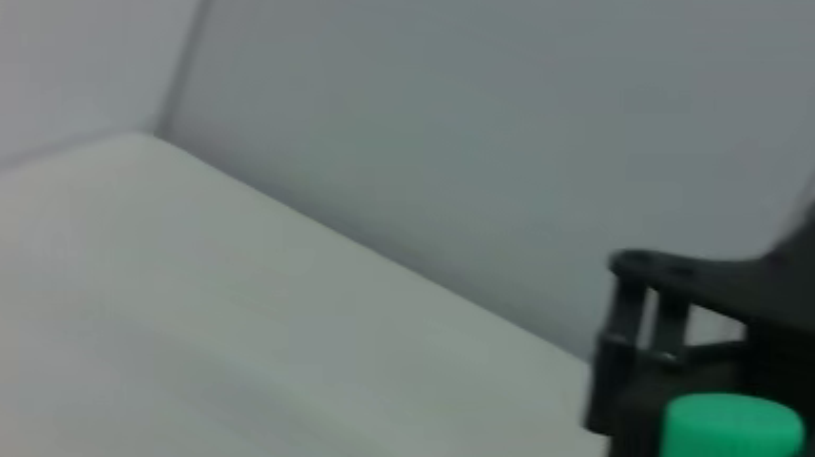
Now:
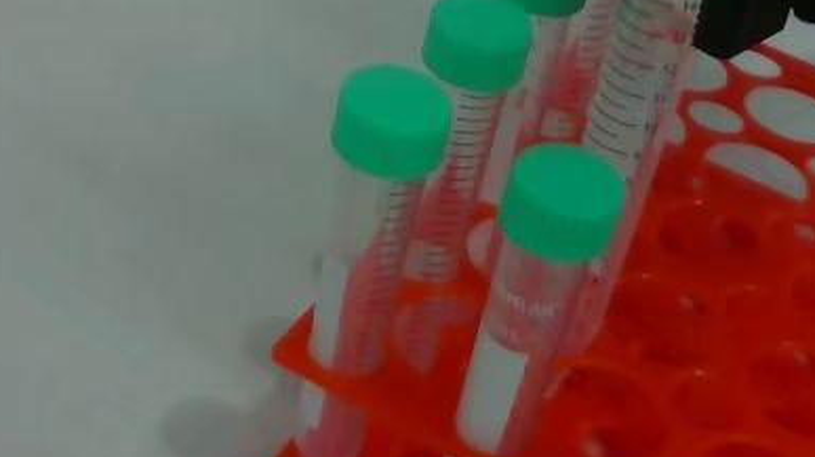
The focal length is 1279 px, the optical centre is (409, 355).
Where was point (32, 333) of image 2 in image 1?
out of view
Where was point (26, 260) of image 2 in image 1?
out of view
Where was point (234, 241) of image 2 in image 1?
out of view
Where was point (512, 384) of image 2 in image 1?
out of view
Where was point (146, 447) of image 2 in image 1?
out of view
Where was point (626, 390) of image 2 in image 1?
out of view
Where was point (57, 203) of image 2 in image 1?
out of view
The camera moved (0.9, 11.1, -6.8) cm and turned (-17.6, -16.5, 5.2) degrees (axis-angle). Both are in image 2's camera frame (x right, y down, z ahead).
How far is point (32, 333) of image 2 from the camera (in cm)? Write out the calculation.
In image 1: out of view, so can't triangulate
Estimated depth ~ 32.0 cm
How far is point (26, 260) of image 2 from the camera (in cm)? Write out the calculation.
In image 1: out of view, so can't triangulate
Estimated depth ~ 33.8 cm
